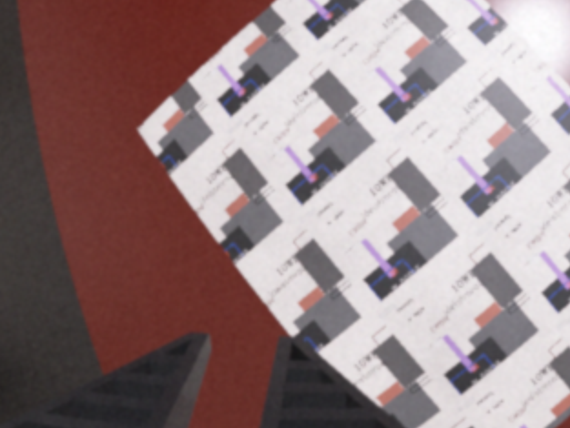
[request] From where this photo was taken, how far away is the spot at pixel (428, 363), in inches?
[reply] It's 11.0 in away.
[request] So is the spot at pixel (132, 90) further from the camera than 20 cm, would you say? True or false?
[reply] true
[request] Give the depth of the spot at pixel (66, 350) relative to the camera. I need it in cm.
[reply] It's about 144.5 cm away.
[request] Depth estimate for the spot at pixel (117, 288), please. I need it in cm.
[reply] Approximately 33.6 cm.
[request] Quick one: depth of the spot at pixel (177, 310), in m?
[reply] Estimated at 0.323 m.
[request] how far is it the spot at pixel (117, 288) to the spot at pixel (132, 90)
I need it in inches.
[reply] Around 5.0 in, point to point.
